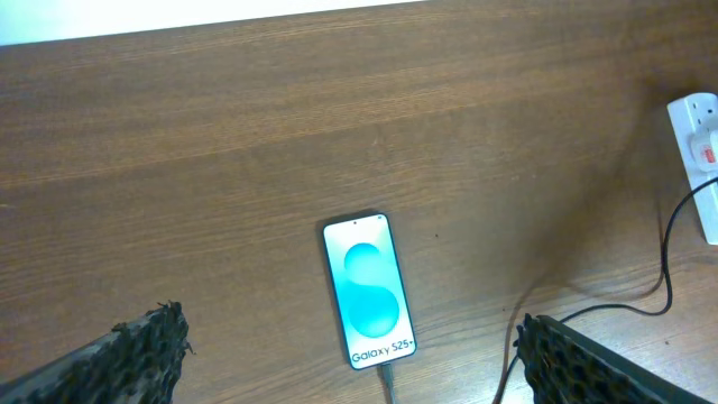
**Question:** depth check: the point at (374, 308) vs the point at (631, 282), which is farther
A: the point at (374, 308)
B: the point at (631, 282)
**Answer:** B

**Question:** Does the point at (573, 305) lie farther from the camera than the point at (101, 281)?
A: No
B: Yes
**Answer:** B

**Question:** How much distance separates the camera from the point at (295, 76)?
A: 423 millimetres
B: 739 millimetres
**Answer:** A

